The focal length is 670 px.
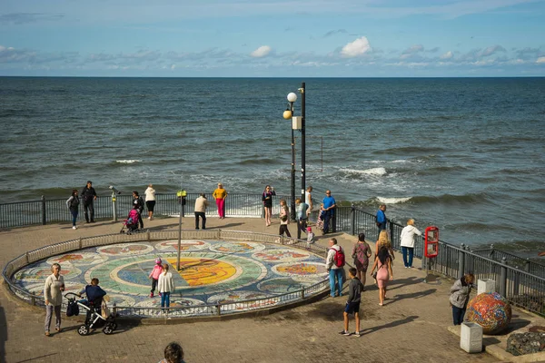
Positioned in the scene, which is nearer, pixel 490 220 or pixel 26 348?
pixel 26 348

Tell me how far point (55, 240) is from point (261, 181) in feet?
78.0

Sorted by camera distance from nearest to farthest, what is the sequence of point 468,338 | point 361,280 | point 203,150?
1. point 468,338
2. point 361,280
3. point 203,150

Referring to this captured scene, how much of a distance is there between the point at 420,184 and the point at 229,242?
24.9 meters

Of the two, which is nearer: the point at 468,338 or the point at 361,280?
the point at 468,338

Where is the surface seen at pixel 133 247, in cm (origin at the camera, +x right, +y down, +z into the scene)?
(-458, 217, 2211)

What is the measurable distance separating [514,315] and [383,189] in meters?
27.6

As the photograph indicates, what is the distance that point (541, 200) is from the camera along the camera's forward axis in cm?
3975

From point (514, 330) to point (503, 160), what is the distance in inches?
1714

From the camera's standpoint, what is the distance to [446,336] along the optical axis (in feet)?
48.1

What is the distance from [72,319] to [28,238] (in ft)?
30.6

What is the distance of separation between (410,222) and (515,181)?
27917mm

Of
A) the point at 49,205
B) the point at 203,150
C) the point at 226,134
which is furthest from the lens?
the point at 226,134

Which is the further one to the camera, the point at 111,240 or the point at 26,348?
the point at 111,240

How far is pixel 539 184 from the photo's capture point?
44.2 m

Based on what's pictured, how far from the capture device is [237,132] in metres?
76.3

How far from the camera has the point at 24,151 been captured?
59875mm

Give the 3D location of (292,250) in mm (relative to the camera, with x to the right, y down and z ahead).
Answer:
(663, 2224, 21812)

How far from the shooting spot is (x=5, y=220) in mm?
31297

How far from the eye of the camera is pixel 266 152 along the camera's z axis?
59562 mm

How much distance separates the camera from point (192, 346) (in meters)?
13.9

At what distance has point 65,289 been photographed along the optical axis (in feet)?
57.5

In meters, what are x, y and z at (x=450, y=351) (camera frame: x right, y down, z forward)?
(3.67, 3.50, 13.83)
